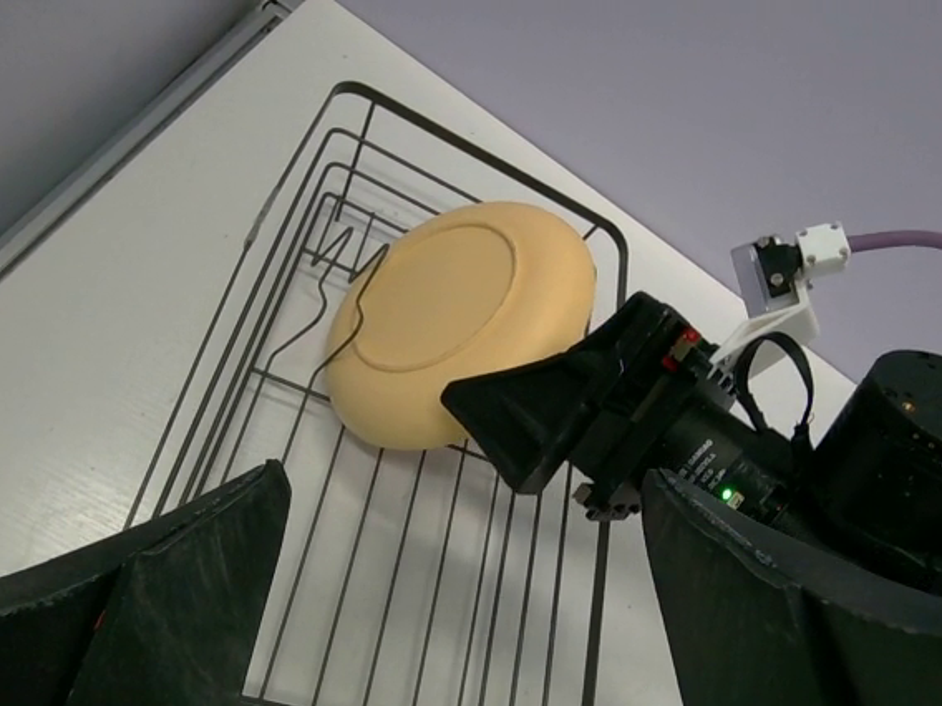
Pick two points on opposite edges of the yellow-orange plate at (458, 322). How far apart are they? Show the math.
Physical span ≈ 18.9 cm
Edge pixels: (341, 419), (565, 222)
Apparent span = √((565 - 341)² + (419 - 222)²) = 298 px
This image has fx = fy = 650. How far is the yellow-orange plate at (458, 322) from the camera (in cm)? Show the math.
Distance = focal length · physical span / apparent span = 650 · 18.9 / 298 = 41.2 cm
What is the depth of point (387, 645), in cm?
42.2
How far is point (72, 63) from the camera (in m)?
0.414
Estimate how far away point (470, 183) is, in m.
0.622
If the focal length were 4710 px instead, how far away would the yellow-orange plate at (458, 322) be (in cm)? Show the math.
Distance = focal length · physical span / apparent span = 4710 · 18.9 / 298 = 298.7 cm
